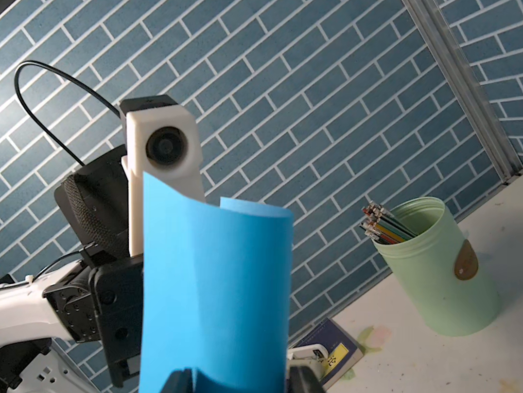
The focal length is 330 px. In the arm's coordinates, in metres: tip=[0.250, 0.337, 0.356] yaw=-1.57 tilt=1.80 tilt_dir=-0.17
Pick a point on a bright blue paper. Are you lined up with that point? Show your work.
Bright blue paper: at (232, 325)
Where the gripper would land if lowered straight down: (234, 380)
Error right in the picture: about 0.010 m
Error up in the picture: about -0.003 m
Picture right, in the arm's axes = (cos(yaw), sin(yaw)) = (cos(-1.57), sin(-1.57)) = (0.001, -1.000)
Picture up, in the arm's axes = (-sin(yaw), cos(yaw)) = (1.000, 0.001)
Move = error right * picture right + error up * picture up = 0.010 * (0.001, -1.000) + (-0.003) * (1.000, 0.001) = (-0.003, -0.010) m
Goal = tip + move = (0.250, 0.337) + (-0.003, -0.010) = (0.247, 0.327) m
Length of the move = sqrt((-0.003)^2 + (-0.010)^2) = 0.010 m
Lined up (within 0.02 m)? 0.010 < 0.02, so yes
